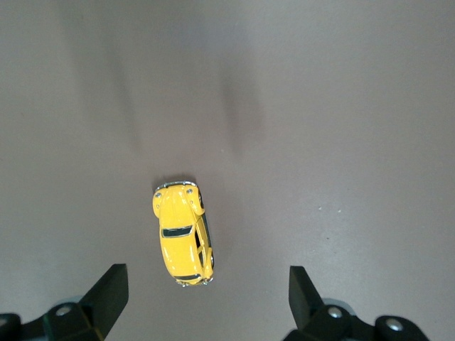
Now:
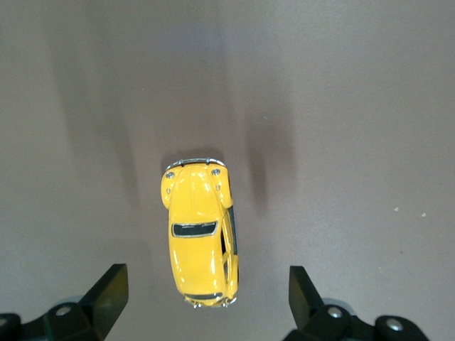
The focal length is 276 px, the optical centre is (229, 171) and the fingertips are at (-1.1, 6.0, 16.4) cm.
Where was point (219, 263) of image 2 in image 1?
[195, 254]
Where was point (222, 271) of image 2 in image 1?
[198, 259]
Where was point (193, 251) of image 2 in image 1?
[177, 247]
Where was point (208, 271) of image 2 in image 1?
[189, 260]
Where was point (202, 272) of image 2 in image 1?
[185, 261]
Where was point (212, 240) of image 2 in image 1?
[189, 238]
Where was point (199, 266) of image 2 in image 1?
[183, 257]
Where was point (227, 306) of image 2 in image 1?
[206, 284]
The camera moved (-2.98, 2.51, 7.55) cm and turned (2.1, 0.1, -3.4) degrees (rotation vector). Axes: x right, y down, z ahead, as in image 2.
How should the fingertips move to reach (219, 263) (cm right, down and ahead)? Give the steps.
Same point in image 1: (195, 254)
Lens distortion: small
With the camera's turn undone = (195, 254) rotated by (-2.1, -0.1, 3.4) degrees = (189, 263)
Parallax in x = 189 - 219 = -30 px
Pixels from centre = 189 - 229 = -40 px
Depth = (focal length * move right - pixels from centre * move ahead) / parallax = (276 * (-2.98) - (-40) * 7.55) / (-30) = (-822.48 - (-302)) / (-30) = -520.48 / (-30) = 17.3 cm
Right of the camera = (x - centre x) * depth / focal length = (219 - 229) * 17.3 / 276 = -0.6 cm
Down from the camera = (y - centre y) * depth / focal length = (263 - 171) * 17.3 / 276 = 5.8 cm
Offset = (right, down, depth) - fingertips = (-0.6, 5.8, 17.3) - (-1.1, 6.0, 16.4) = (0.5, -0.2, 0.9) cm
Between the fingers? maybe
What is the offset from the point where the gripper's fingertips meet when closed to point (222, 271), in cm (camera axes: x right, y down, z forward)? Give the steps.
Same point in image 1: (198, 259)
Lens distortion: small
With the camera's turn undone = (198, 259) rotated by (-2.1, -0.1, 3.4) degrees = (192, 268)
Parallax in x = 192 - 222 = -30 px
Pixels from centre = 192 - 229 = -37 px
Depth = (focal length * move right - pixels from centre * move ahead) / parallax = (276 * (-2.98) - (-37) * 7.55) / (-30) = (-822.48 - (-279.35)) / (-30) = -543.13 / (-30) = 18.1 cm
Right of the camera = (x - centre x) * depth / focal length = (222 - 229) * 18.1 / 276 = -0.5 cm
Down from the camera = (y - centre y) * depth / focal length = (271 - 171) * 18.1 / 276 = 6.6 cm
Offset = (right, down, depth) - fingertips = (-0.5, 6.6, 18.1) - (-1.1, 6.0, 16.4) = (0.6, 0.6, 1.7) cm
Between the fingers? no
